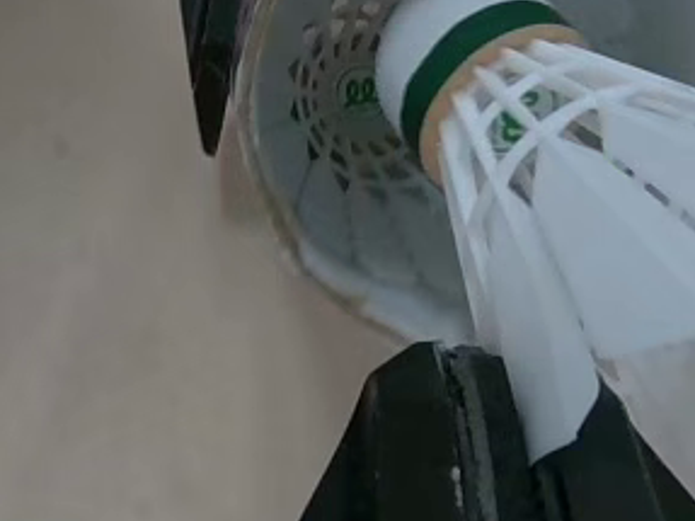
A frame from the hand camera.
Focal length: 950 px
Locate a shuttlecock and estimate the distance from the camera (inches).
Answer: column 633, row 182, 3.7 inches
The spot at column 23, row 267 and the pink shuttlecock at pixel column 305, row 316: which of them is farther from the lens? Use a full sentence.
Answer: I don't see any pink shuttlecock in this image.
